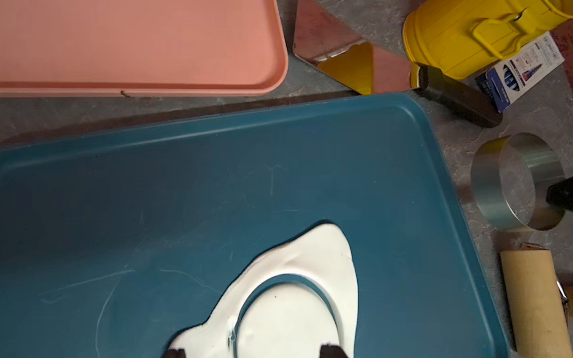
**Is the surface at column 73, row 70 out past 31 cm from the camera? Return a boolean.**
false

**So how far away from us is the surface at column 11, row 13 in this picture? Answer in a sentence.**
The surface at column 11, row 13 is at a depth of 18.8 cm.

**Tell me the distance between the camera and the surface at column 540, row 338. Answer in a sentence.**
The surface at column 540, row 338 appears at a camera distance of 31.2 cm.

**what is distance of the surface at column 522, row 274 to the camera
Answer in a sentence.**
The distance from the camera to the surface at column 522, row 274 is 32.6 cm.

